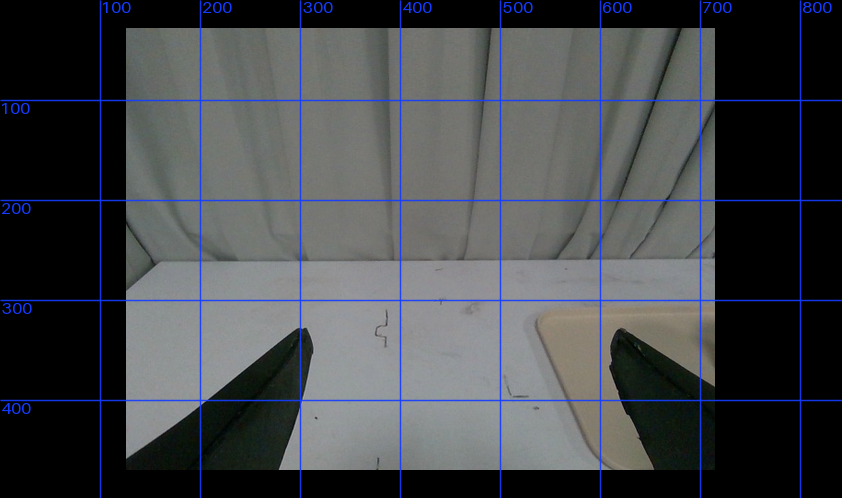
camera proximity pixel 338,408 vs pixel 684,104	pixel 338,408
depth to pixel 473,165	20.0 inches
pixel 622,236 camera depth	23.6 inches
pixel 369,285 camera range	22.1 inches
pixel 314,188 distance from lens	20.3 inches
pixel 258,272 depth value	23.3 inches
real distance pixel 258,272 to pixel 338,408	12.2 inches
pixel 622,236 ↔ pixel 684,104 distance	8.3 inches
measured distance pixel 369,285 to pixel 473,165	9.2 inches
